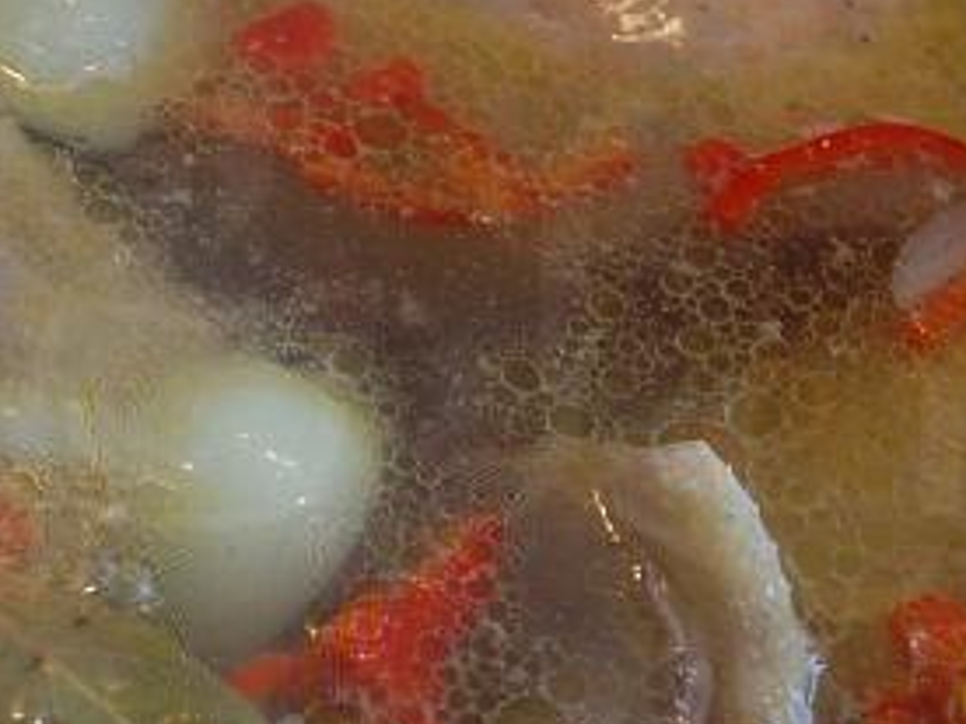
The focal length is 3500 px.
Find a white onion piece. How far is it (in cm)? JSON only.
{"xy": [215, 484], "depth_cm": 40.8}
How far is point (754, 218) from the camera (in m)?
0.459
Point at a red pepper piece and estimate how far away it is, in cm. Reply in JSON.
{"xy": [386, 145], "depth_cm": 45.5}
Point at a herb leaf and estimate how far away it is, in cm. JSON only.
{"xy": [120, 722], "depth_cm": 38.3}
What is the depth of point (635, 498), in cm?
41.5
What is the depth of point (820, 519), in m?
0.426
